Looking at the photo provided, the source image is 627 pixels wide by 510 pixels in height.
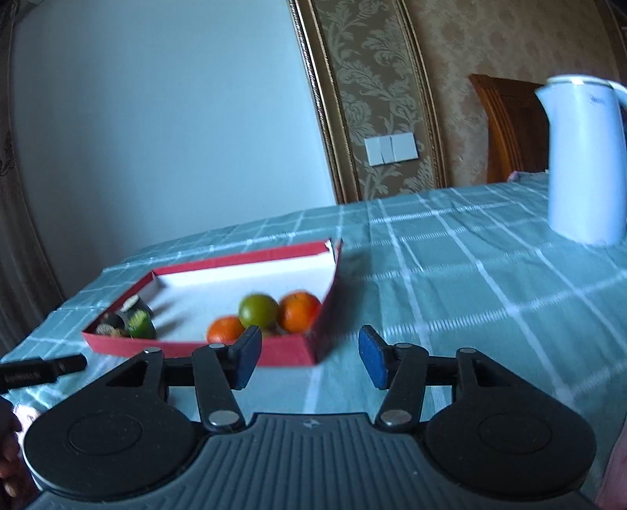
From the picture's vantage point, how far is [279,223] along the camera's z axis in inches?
25.61

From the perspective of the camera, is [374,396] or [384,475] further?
[374,396]

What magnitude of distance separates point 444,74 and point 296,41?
54.2 cm

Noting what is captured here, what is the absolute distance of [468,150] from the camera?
936 mm

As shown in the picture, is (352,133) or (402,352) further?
(352,133)

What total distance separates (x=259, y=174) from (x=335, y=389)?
824 mm

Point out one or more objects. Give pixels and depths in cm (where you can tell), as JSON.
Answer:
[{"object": "white kettle", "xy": [584, 161]}, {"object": "red tray", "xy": [290, 351], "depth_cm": 21.9}, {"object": "green fruit", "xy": [259, 312], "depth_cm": 23.9}]

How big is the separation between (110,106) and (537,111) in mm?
1663

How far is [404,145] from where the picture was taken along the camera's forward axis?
33.56 inches

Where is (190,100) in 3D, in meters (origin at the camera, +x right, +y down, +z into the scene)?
(-0.394, -0.527, 0.794)

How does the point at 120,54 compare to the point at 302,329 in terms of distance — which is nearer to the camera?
the point at 302,329

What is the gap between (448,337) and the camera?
215mm

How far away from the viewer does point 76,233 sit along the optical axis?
87.3 centimetres

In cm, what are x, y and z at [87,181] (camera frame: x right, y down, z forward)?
(-82.9, -29.8, 82.3)

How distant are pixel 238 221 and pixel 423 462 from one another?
963 mm

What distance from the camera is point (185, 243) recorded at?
0.70 metres

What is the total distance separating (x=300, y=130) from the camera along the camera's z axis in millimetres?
873

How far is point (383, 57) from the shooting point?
74.8 cm
